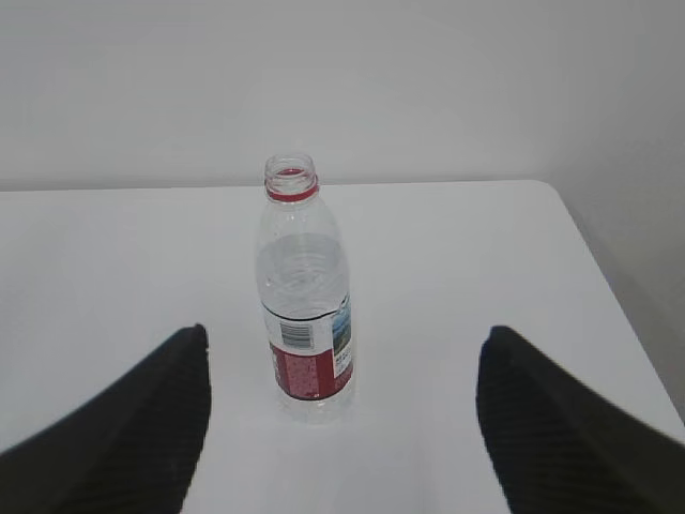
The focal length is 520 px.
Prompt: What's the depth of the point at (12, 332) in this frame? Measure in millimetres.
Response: About 511 millimetres

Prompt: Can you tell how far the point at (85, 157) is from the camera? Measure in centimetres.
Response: About 70 centimetres

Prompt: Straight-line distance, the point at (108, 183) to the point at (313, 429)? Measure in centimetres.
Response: About 48 centimetres

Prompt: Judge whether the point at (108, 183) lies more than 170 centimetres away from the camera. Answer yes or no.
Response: No

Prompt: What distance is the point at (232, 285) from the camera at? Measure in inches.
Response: About 22 inches

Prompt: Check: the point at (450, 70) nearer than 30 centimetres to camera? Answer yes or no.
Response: No

